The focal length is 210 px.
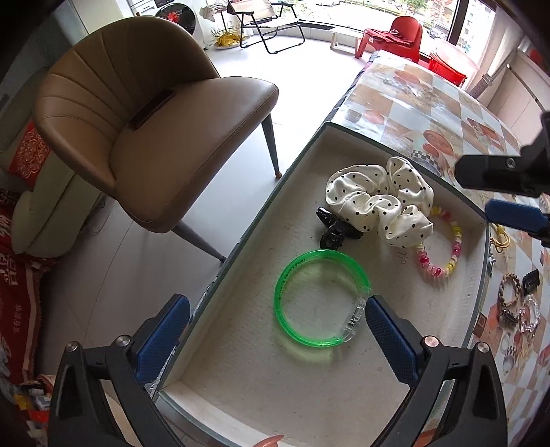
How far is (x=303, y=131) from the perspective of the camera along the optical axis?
37.99 inches

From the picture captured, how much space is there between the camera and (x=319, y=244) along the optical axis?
180 mm

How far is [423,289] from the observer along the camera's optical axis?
0.519 feet

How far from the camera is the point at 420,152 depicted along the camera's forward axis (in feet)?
0.70

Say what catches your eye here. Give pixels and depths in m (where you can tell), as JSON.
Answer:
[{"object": "brown padded chair", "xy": [155, 138], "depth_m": 0.432}, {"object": "white polka-dot scrunchie", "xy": [378, 198], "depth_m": 0.160}, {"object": "green bangle", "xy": [321, 299]}, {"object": "shallow beige box", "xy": [347, 136], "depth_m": 0.188}]

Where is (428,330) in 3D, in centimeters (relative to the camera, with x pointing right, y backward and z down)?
(14.0, -14.6, 8.9)

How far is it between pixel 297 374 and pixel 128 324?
952 mm

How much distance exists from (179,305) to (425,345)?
114 mm

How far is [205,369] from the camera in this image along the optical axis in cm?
15.3

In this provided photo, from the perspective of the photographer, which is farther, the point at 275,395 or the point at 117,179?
the point at 117,179

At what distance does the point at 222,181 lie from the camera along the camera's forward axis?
0.90 metres

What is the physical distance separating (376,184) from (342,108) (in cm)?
14.1

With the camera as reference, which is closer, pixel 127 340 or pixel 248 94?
pixel 127 340

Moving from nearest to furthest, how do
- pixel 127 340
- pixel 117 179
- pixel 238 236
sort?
pixel 127 340 < pixel 117 179 < pixel 238 236

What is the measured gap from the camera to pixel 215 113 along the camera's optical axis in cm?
43.4

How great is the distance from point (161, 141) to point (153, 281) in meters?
0.61

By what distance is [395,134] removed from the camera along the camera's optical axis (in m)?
0.22

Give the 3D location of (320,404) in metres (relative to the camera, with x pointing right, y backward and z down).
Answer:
(0.037, -0.135, 0.145)
